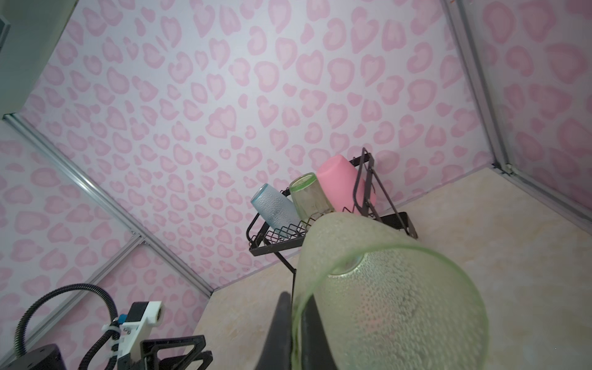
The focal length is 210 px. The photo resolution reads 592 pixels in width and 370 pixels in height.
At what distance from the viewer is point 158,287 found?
0.860 m

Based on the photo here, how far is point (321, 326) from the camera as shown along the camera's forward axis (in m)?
0.073

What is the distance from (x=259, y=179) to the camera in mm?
708

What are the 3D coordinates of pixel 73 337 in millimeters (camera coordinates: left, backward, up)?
(673, -631, -431)

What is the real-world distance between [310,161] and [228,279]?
2.210 ft

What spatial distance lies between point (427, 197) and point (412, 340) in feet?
1.895

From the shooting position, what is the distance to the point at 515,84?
412 mm

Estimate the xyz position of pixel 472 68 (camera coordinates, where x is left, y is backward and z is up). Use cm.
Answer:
(-40.1, -46.2, 24.6)

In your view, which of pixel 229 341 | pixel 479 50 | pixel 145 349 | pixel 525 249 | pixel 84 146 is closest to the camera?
pixel 145 349

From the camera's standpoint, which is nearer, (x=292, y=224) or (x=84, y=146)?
(x=292, y=224)

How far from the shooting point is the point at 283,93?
1.884ft

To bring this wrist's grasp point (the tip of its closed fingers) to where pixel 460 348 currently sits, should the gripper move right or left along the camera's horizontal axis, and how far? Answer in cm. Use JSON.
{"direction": "right", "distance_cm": 7.3}

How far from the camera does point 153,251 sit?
90.0cm

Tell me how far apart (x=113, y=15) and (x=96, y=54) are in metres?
0.128

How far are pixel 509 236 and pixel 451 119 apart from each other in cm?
28.9

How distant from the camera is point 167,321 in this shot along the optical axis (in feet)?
2.749

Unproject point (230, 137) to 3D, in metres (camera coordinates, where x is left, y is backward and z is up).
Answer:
(0.201, -0.656, 0.143)

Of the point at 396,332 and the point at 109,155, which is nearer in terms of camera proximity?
the point at 396,332

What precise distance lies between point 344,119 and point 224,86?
353 millimetres

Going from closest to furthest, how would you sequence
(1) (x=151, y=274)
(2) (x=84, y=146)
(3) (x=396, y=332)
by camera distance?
(3) (x=396, y=332), (2) (x=84, y=146), (1) (x=151, y=274)

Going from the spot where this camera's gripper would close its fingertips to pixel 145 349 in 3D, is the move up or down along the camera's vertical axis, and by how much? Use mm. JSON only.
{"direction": "down", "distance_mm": 155}

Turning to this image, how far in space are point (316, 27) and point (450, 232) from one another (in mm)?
544

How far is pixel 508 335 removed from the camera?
0.305 m

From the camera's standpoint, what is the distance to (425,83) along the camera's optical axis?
509mm

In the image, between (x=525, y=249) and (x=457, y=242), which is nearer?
(x=525, y=249)

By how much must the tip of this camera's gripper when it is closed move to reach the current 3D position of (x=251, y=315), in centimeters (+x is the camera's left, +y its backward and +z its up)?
(14.1, -59.0, -35.1)

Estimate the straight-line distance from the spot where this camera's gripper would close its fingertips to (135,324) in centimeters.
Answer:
36.5
